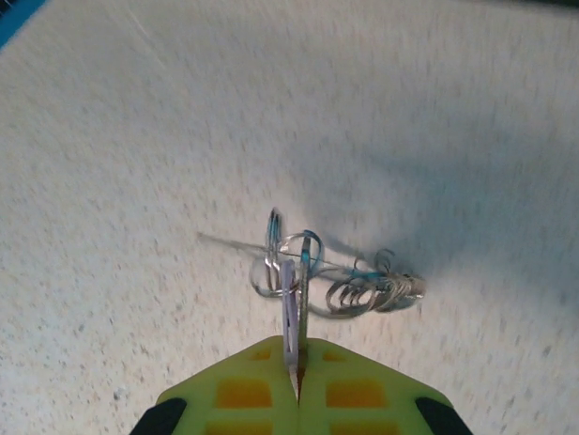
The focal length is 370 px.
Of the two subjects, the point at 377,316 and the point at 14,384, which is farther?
the point at 14,384

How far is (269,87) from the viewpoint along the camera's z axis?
334 millimetres

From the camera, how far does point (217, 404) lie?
6.5 cm

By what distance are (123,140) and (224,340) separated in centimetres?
22.5

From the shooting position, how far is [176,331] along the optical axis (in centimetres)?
26.4

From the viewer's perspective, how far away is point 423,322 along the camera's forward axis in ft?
0.73

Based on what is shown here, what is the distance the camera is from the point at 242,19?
38.3 cm

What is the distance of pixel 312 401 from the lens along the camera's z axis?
0.06 meters

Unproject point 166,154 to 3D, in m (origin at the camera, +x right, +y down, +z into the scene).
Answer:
(-0.112, -0.057, 0.335)

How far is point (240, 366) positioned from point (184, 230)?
9.25 inches

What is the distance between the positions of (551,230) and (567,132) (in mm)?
74

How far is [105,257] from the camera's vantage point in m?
0.31

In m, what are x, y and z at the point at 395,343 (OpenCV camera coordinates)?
(0.065, 0.077, 0.222)

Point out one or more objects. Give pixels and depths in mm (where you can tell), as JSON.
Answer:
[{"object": "key", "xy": [288, 316], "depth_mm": 73}, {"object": "keyring", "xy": [292, 248]}]

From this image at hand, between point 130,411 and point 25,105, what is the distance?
37.1 centimetres

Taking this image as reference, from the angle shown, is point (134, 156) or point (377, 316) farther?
point (134, 156)

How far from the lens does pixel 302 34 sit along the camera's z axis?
1.151 feet

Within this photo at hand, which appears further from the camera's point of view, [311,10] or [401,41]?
[311,10]
